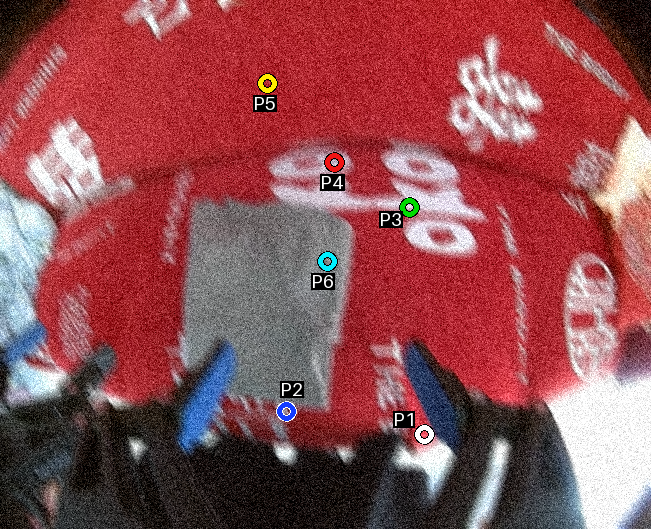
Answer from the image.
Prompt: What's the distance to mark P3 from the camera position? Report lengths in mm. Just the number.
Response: 395

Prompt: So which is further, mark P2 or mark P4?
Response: mark P4

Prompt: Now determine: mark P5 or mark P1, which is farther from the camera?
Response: mark P1

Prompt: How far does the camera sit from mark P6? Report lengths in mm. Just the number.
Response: 339

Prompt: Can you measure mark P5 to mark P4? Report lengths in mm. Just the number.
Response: 196

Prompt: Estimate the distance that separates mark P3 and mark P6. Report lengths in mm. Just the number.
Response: 179

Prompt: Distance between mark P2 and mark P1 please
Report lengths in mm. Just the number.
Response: 236

